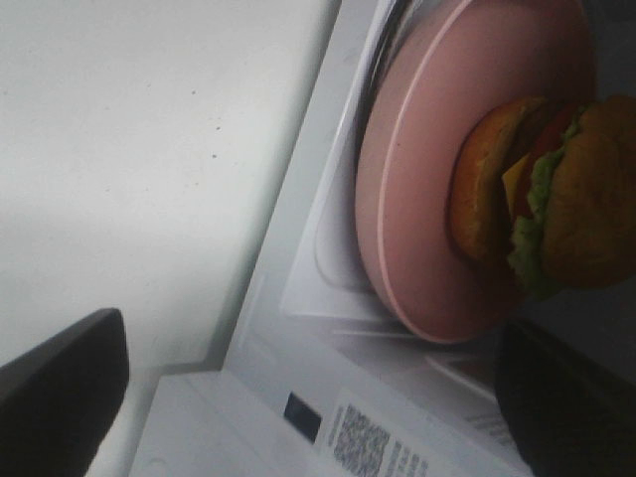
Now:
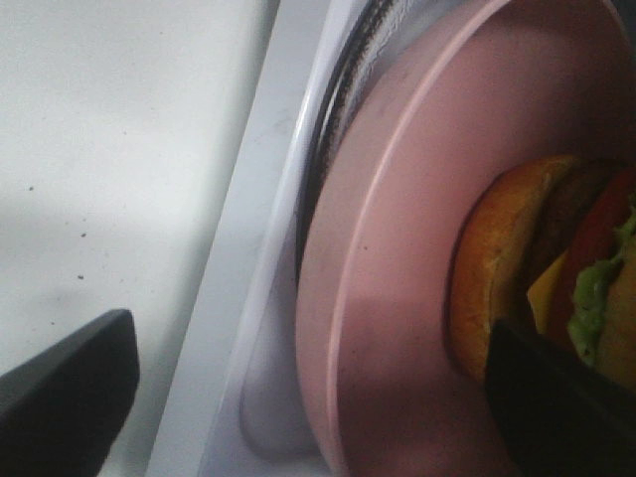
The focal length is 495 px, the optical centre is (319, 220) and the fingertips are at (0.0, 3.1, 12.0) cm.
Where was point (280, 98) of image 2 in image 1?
[349, 41]
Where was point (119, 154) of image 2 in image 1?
[237, 76]
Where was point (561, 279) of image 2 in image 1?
[525, 167]
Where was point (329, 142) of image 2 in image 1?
[378, 69]
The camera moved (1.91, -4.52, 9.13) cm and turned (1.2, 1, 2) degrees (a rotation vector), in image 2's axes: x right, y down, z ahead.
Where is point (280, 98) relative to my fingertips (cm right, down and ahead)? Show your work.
Match in image 1: (349, 41)
Lens distortion: small
With the camera's turn undone = (349, 41) rotated by (-1.2, -1, -2) degrees = (334, 52)
Shift in x = 334 − 280 = 54 px
Pixels from centre = 334 − 319 = 15 px
Depth = (focal length × move right − pixels from centre × move ahead) ÷ shift = (495 × 1.91 − 15 × 9.13) ÷ 54 = (945.45 − 136.95) ÷ 54 = 808.5 ÷ 54 = 15.0 cm
Right of the camera = (x − centre x) × depth ÷ focal length = (280 − 319) × 15.0 ÷ 495 = -1.2 cm
Down from the camera = (y − centre y) × depth ÷ focal length = (98 − 220) × 15.0 ÷ 495 = -3.7 cm
From the fingertips = (right, down, depth) − fingertips = (-1.2, -3.7, 15.0) − (0.0, 3.1, 12.0) = (-1.2, -6.8, 3.0) cm
Would closing now pinch that exact spot? no
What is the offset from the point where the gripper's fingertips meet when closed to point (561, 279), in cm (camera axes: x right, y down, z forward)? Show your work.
Match in image 1: (525, 167)
Lens distortion: small
With the camera's turn undone = (525, 167) rotated by (-1.2, -1, -2) degrees = (513, 171)
Shift in y = 171 − 279 = -108 px
Pixels from centre = 171 − 220 = -49 px
Depth = (focal length × move down − pixels from centre × move ahead) ÷ shift = (495 × (-4.52) − (-49) × 9.13) ÷ (-108) = (-2237.4 − (-447.37)) ÷ (-108) = -1790.03 ÷ (-108) = 16.6 cm
Right of the camera = (x − centre x) × depth ÷ focal length = (561 − 319) × 16.6 ÷ 495 = 8.1 cm
Down from the camera = (y − centre y) × depth ÷ focal length = (279 − 220) × 16.6 ÷ 495 = 2.0 cm
From the fingertips = (right, down, depth) − fingertips = (8.1, 2.0, 16.6) − (0.0, 3.1, 12.0) = (8.1, -1.1, 4.6) cm
Would closing now pinch that exact spot? no
